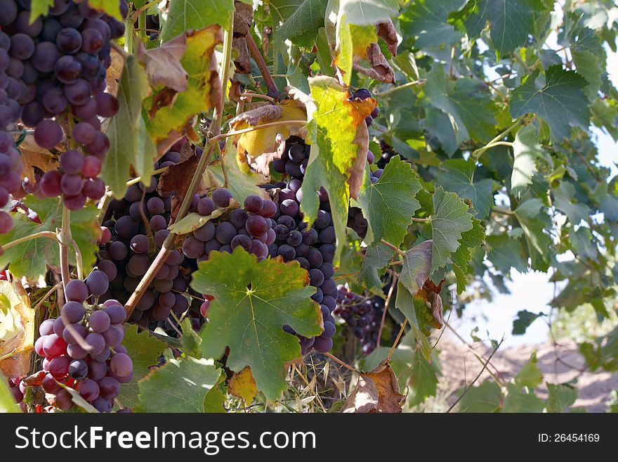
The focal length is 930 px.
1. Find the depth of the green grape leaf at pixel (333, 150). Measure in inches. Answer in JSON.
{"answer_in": 31.7}
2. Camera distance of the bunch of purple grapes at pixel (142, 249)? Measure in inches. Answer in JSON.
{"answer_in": 34.3}
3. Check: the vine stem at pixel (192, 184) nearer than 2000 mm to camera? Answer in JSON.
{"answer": true}
